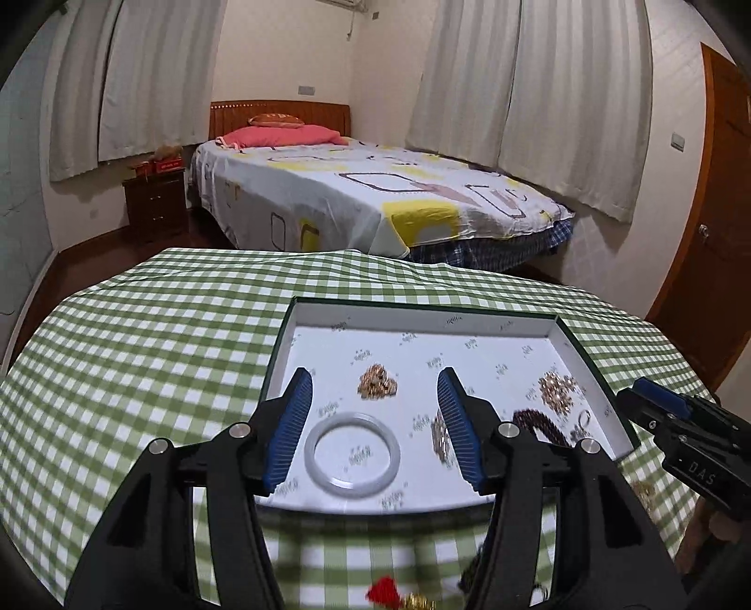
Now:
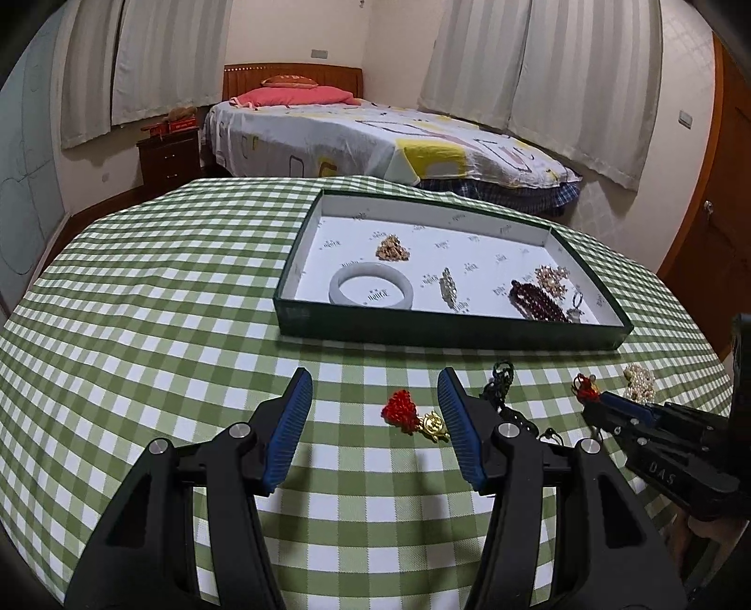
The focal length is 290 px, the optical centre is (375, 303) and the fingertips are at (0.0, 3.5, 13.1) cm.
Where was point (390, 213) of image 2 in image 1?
[374, 322]
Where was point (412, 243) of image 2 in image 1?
[400, 365]
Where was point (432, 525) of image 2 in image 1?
out of view
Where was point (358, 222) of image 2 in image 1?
[338, 334]
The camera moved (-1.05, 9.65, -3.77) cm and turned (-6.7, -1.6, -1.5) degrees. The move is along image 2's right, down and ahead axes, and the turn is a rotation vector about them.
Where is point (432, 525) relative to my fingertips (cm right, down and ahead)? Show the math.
Same point in image 1: out of view, so can't triangulate
Depth by eye ~ 11.3 cm
Right of the camera ~ 2.9 cm
Down from the camera ~ 11.3 cm
Offset = (right, down, depth) - fingertips = (2.9, 11.3, 11.3) - (0.0, 3.5, 13.1) = (2.9, 7.8, -1.8) cm
Between the fingers? no
